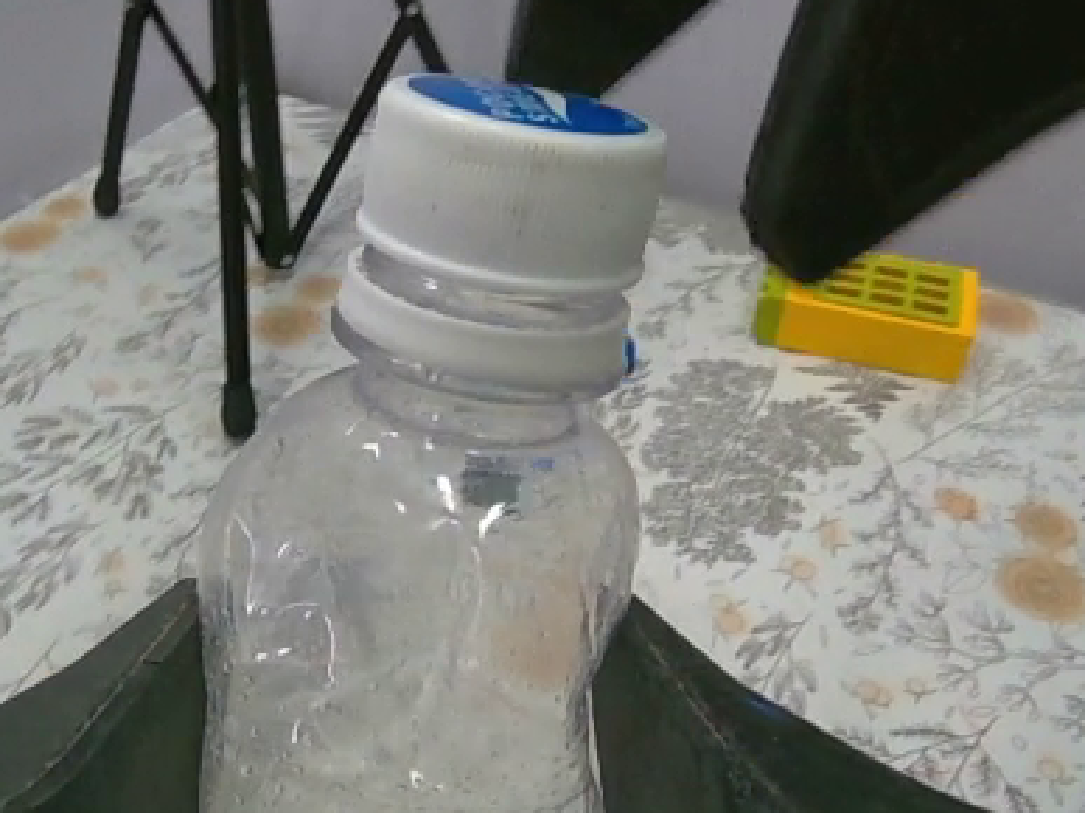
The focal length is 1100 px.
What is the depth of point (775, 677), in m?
0.447
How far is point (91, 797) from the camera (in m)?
0.090
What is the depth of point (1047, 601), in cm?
47.3
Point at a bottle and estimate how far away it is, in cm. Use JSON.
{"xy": [416, 545], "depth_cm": 11.4}
